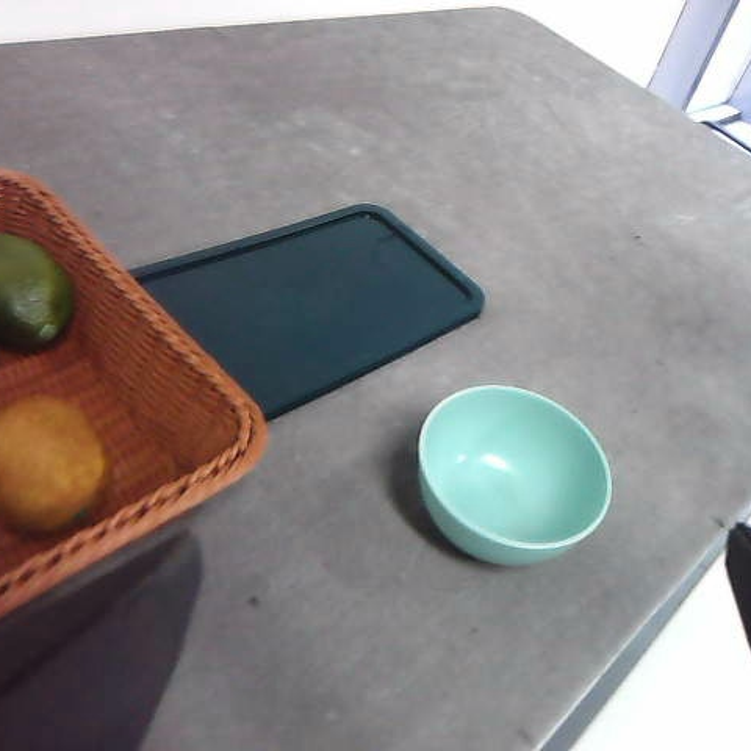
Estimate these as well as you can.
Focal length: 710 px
Operator: I need to know whether the green fruit seen at <14, 282> is less than 80 cm from the hand's fingertips.
Robot: yep
